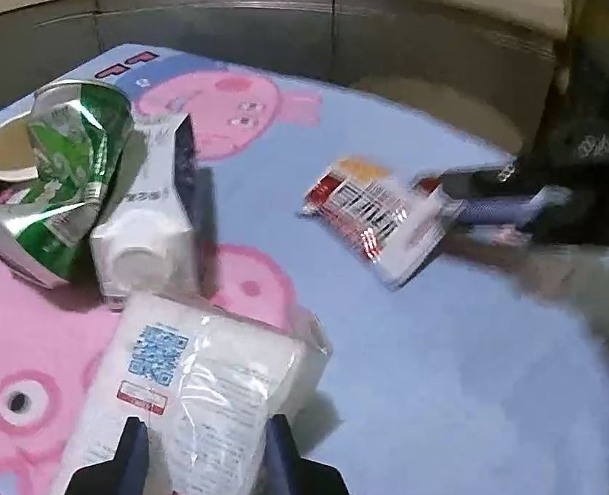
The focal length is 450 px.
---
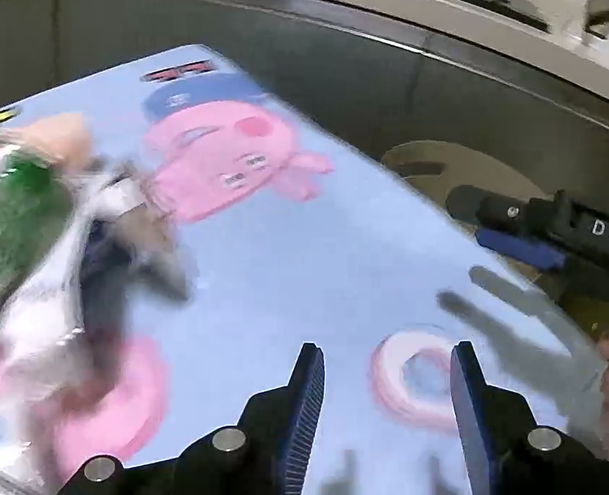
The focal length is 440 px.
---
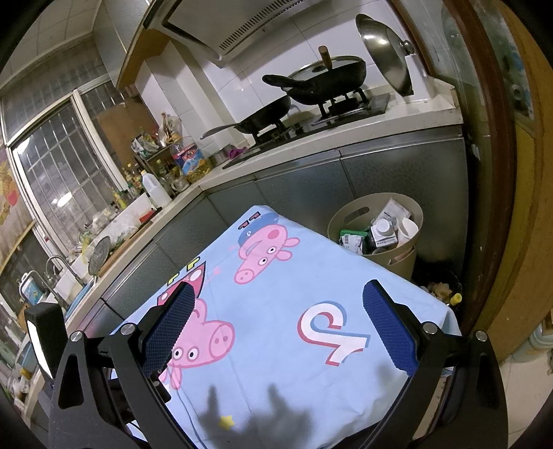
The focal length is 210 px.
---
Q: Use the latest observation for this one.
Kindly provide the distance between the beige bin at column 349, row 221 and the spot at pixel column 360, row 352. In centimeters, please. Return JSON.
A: {"estimate_cm": 35.2}
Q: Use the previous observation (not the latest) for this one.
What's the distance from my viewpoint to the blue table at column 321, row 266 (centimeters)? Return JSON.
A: {"estimate_cm": 29.5}
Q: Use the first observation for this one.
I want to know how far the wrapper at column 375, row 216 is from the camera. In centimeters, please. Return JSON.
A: {"estimate_cm": 25.8}
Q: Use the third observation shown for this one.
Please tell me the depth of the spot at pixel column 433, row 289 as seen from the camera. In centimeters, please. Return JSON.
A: {"estimate_cm": 59.6}
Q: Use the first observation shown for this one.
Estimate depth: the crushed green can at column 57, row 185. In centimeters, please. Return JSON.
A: {"estimate_cm": 18.1}
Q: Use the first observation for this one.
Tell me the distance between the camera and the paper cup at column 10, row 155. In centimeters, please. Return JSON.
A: {"estimate_cm": 23.3}
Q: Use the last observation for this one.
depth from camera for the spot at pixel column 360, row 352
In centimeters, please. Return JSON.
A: {"estimate_cm": 22.0}
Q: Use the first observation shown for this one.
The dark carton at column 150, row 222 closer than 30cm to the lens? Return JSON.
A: {"estimate": true}
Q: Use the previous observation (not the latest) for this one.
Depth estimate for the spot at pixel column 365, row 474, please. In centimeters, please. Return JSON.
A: {"estimate_cm": 20.2}
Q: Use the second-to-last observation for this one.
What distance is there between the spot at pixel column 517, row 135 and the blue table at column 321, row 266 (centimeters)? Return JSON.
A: {"estimate_cm": 42.2}
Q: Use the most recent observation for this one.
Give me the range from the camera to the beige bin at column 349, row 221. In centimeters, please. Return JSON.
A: {"estimate_cm": 51.8}
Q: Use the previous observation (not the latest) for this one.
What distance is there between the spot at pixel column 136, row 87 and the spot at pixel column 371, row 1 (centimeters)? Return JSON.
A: {"estimate_cm": 32.4}
